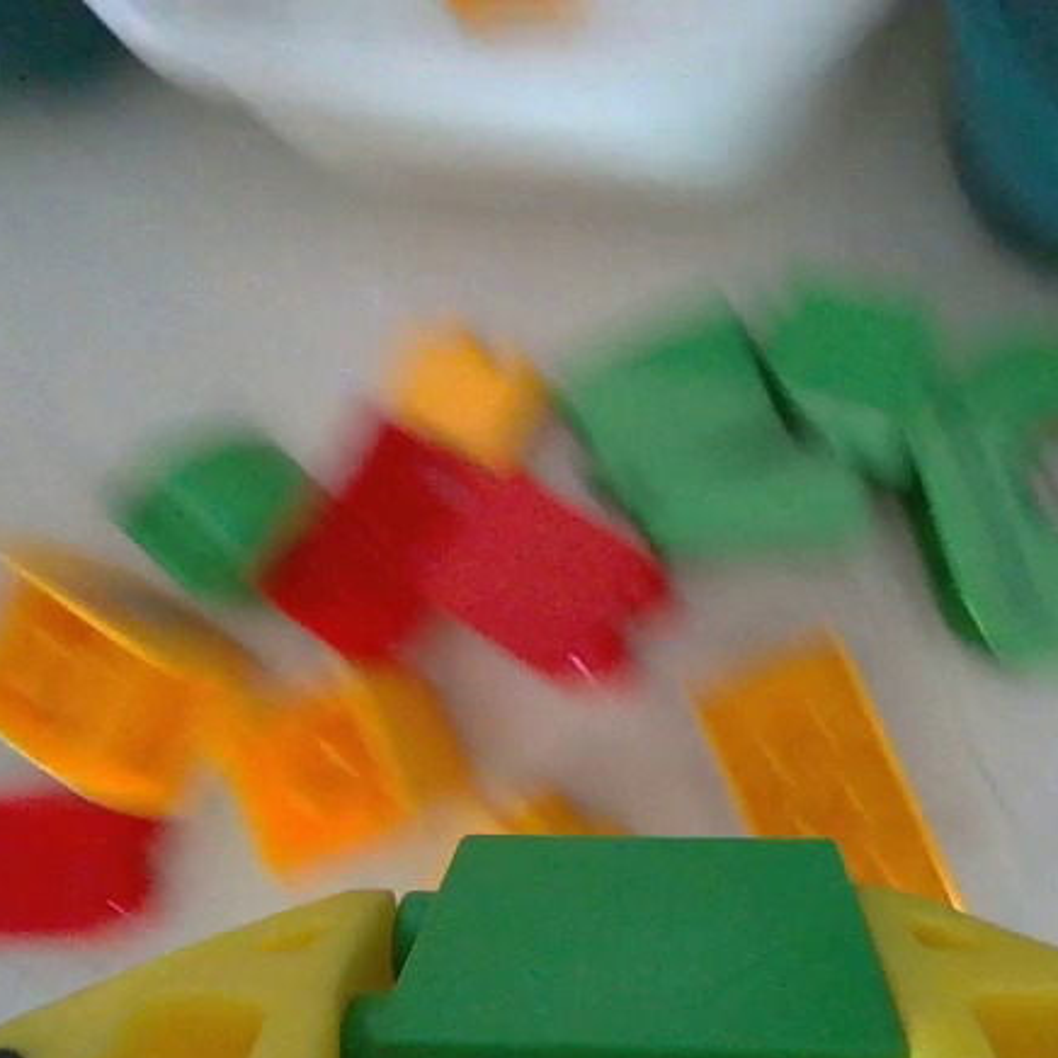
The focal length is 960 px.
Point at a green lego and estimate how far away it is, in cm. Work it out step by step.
Location: (607, 1000)
Opposite edges: (357, 1000), (891, 1000)
Size in pixels = 891 - 357 = 534 px
Physical size ≈ 3.9 cm
Distance from the camera = focal length · physical size / size in pixels = 960 · 3.9 / 534 = 7.0 cm
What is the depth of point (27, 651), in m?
0.19
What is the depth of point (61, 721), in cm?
19.1
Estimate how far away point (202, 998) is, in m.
0.07
